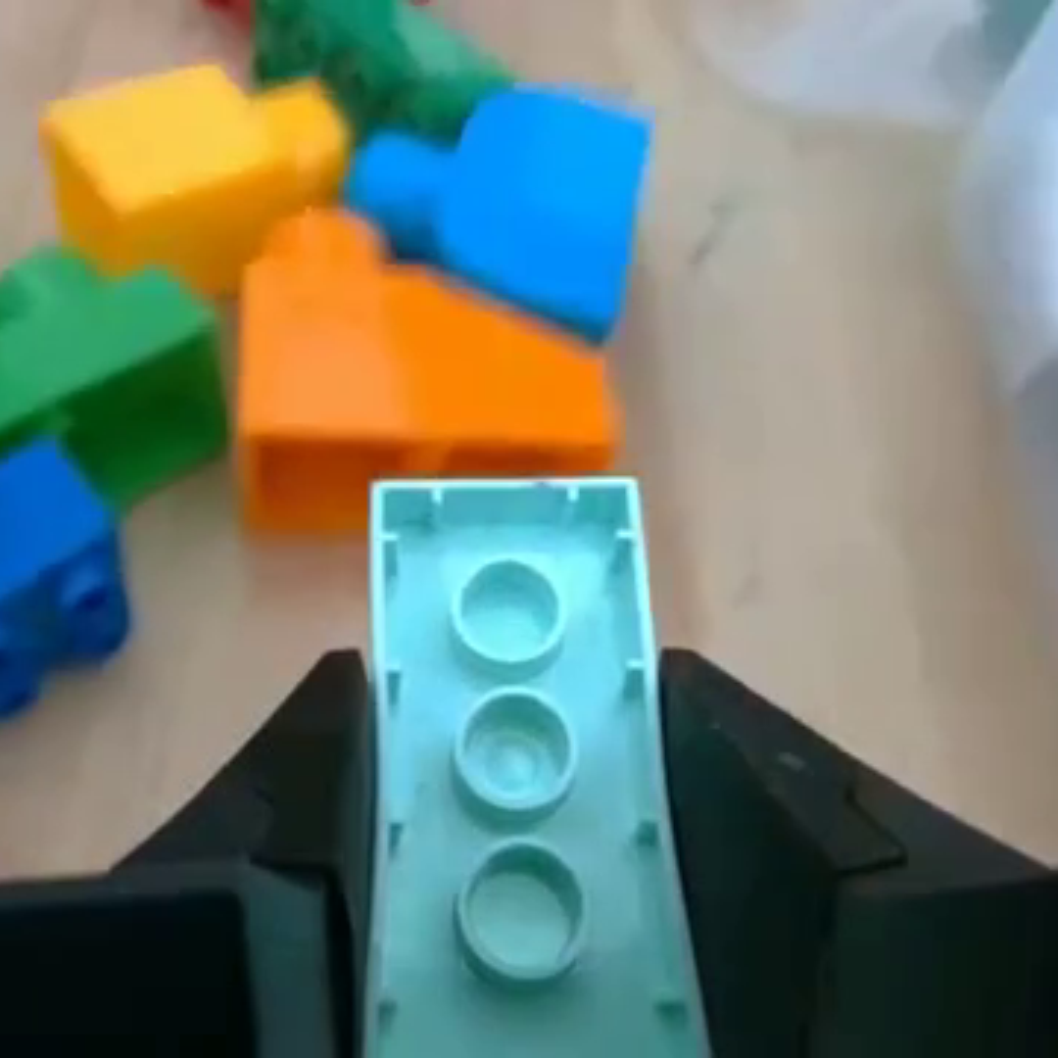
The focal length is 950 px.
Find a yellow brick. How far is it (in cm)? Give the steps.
Pixel: (189, 163)
Opposite edges: (56, 211), (345, 153)
Size in the image = √((345 - 56)² + (211 - 153)²) = 295 px
Actual size ≈ 5.8 cm
Distance = focal length × actual size / size in the image = 950 × 5.8 / 295 = 18.7 cm
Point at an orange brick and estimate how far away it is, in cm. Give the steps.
Pixel: (404, 383)
Opposite edges: (239, 370), (603, 370)
Size in the image = 603 - 239 = 364 px
Actual size ≈ 6.3 cm
Distance = focal length × actual size / size in the image = 950 × 6.3 / 364 = 16.4 cm
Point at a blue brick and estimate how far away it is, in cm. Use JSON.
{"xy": [527, 930], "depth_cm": 8.9}
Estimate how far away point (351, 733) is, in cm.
8.3
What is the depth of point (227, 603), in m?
0.17
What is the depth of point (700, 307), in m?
0.22
